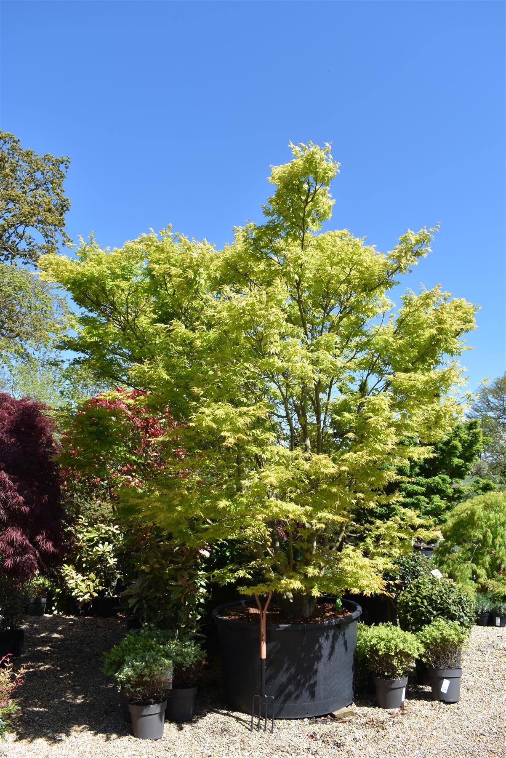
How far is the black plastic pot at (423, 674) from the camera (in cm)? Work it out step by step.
Edge pixels: (419, 659), (423, 685)
True size ≈ 27.8 cm
Size in the image = sqrt((423 - 419)^2 + (685 - 659)^2) = 26 px
Focal length ≈ 510 px
Distance = focal length * true size / size in the image = 510 * 27.8 / 26 = 545.3 cm
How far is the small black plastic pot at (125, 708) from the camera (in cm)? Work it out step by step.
Edge pixels: (122, 689), (127, 722)
True size ≈ 30.4 cm
Size in the image = sqrt((127 - 122)^2 + (722 - 689)^2) = 33 px
Distance = focal length * true size / size in the image = 510 * 30.4 / 33 = 469.8 cm
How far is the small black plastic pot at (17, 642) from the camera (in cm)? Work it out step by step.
Edge pixels: (18, 628), (17, 657)
True size ≈ 35.4 cm
Size in the image = sqrt((18 - 17)^2 + (657 - 628)^2) = 29 px
Distance = focal length * true size / size in the image = 510 * 35.4 / 29 = 622.6 cm
